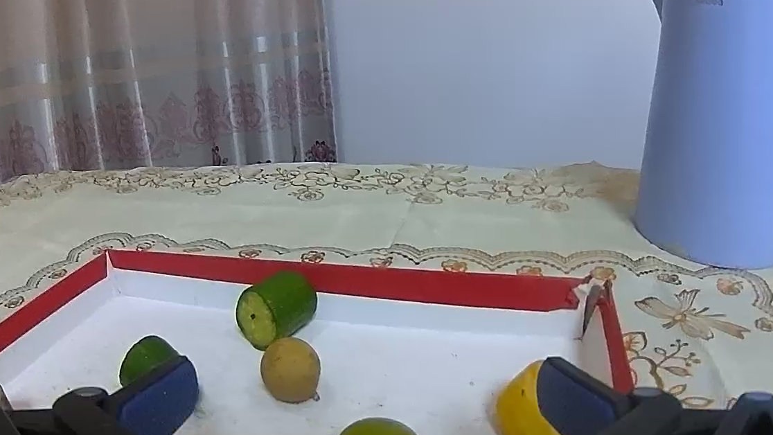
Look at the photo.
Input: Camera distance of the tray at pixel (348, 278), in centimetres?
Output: 29.0 centimetres
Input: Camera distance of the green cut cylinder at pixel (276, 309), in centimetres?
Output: 26.6 centimetres
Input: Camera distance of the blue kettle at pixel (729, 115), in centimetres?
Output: 30.2 centimetres
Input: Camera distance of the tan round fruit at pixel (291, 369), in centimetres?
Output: 22.3 centimetres
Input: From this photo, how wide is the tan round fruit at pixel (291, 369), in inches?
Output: 1.1 inches
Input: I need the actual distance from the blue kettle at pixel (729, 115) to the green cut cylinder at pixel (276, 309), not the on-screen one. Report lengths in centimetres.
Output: 33.8 centimetres
